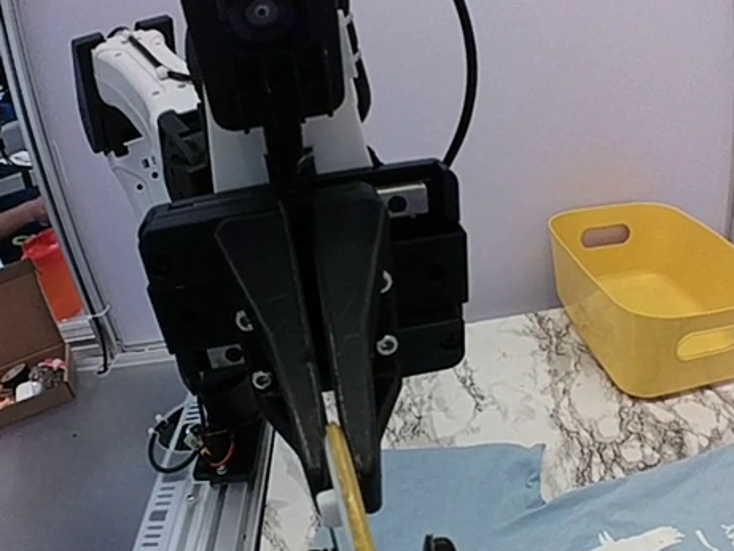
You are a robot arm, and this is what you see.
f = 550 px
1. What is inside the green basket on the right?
The basket is yellow, and it looks empty.
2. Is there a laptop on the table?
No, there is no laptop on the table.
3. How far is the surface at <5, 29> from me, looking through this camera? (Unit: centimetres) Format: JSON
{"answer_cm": 59.2}
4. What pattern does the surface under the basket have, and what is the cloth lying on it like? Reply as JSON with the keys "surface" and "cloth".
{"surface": "white marble pattern with dark veins", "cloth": "light blue with some white print"}
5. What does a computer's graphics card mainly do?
It mainly processes and produces the images shown on the screen.
